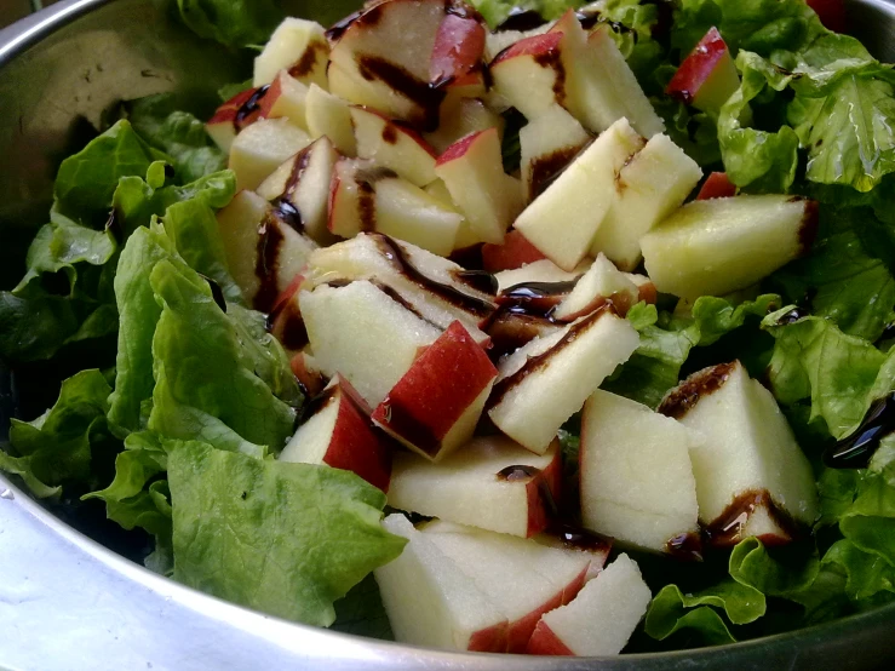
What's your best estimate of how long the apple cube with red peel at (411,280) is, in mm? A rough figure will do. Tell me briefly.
Looks like 41 mm.

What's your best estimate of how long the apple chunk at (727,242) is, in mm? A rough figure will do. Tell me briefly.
Looks like 41 mm.

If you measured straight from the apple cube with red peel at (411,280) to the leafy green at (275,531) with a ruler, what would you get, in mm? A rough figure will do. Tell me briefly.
76 mm

